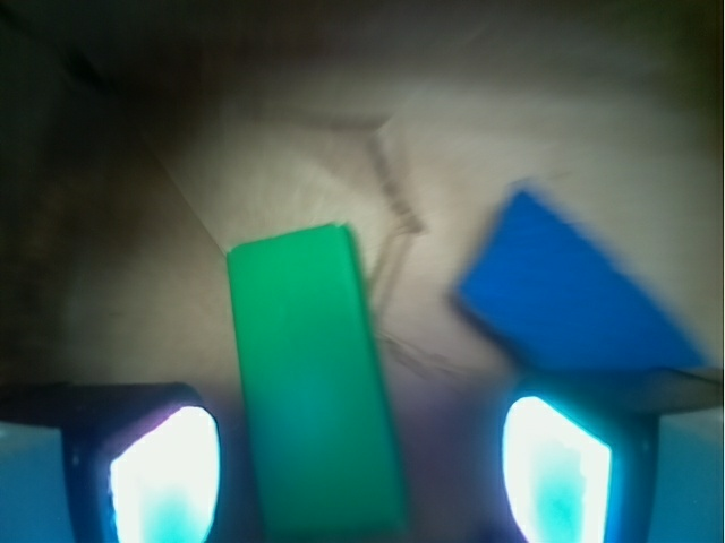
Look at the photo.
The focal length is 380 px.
How far from the camera would you say the point at (303, 259) is? A rough figure will do. Reply in plain English.
Answer:
The point at (303, 259) sits 80 millimeters from the camera.
So how much further back is the point at (42, 285) than the green block seen at (312, 375), then? A rough figure will do. Reply in plain English.
Answer:
The point at (42, 285) is farther from the camera than the green block seen at (312, 375) by 26 millimeters.
camera to the blue block seen at (566, 299) distance pls
A rough figure will do. Reply in plain English.
Answer:
The range from the camera to the blue block seen at (566, 299) is 81 millimeters.
How much distance separates the camera from the point at (364, 200)? A rough figure will do. Reply in plain English.
Answer:
The photo places the point at (364, 200) at a depth of 97 millimeters.
Using depth, how far is the green block seen at (312, 375) from the blue block seen at (566, 299)? A rough figure will do. Reply in plain English.
Answer:
Straight-line distance, the green block seen at (312, 375) to the blue block seen at (566, 299): 58 millimeters.
Under 34 millimeters from the camera, the point at (352, 467)? Return a boolean.
Answer:
false
For this image, determine the depth of the point at (184, 307). A rough figure will do. Reply in plain English.
Answer:
Looking through the camera, the point at (184, 307) is about 100 millimeters away.
